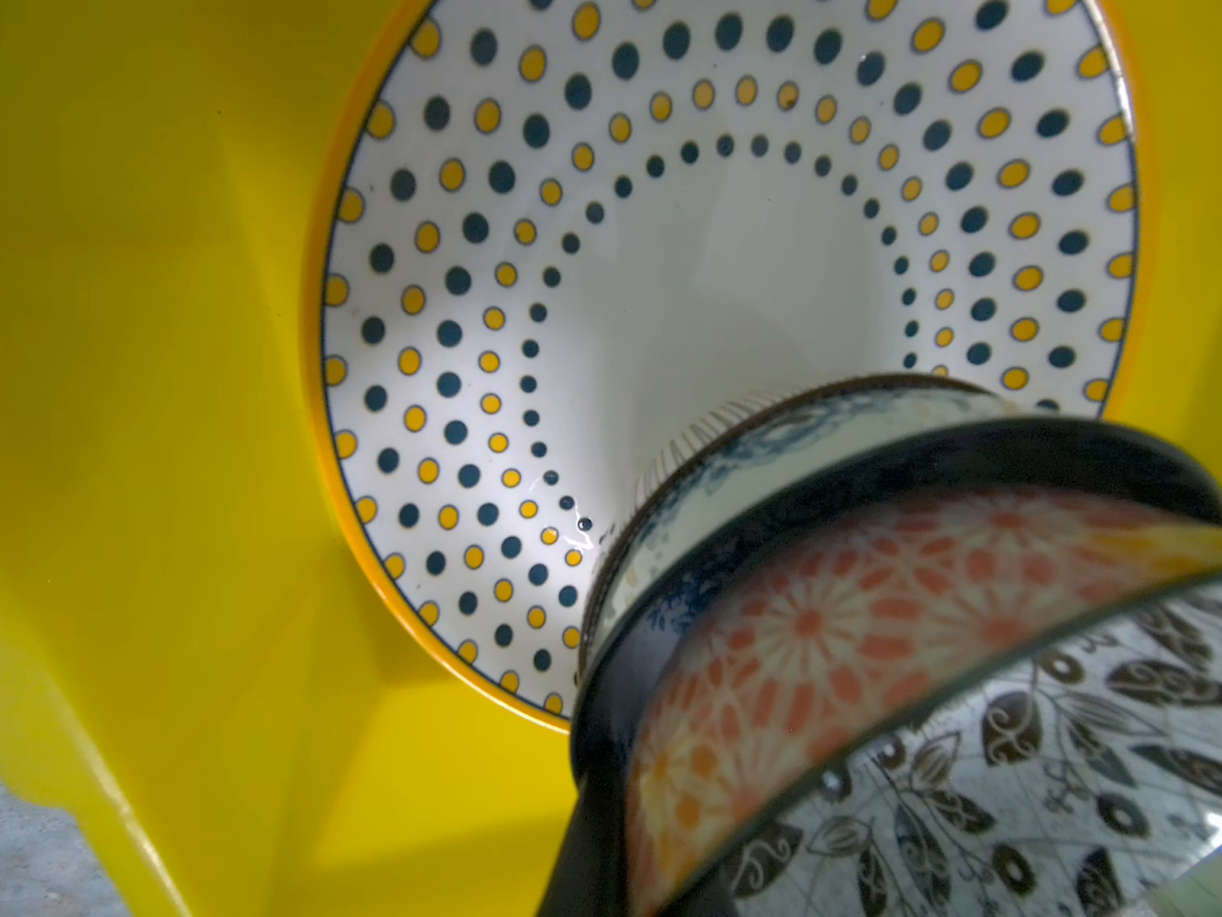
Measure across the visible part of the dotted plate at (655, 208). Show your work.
True span ≈ 19.7 cm
Edges: (315, 364), (1115, 364)
Span in pixels = 1115 - 315 = 800 px
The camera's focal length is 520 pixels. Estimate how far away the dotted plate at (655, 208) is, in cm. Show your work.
Depth = focal length × true span / span in pixels = 520 × 19.7 / 800 = 12.8 cm
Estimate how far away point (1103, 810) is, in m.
0.104
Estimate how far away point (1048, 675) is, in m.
0.111
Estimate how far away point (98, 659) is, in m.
0.093
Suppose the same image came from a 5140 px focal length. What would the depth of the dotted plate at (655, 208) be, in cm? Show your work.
Depth = focal length × true span / span in pixels = 5140 × 19.7 / 800 = 126.6 cm
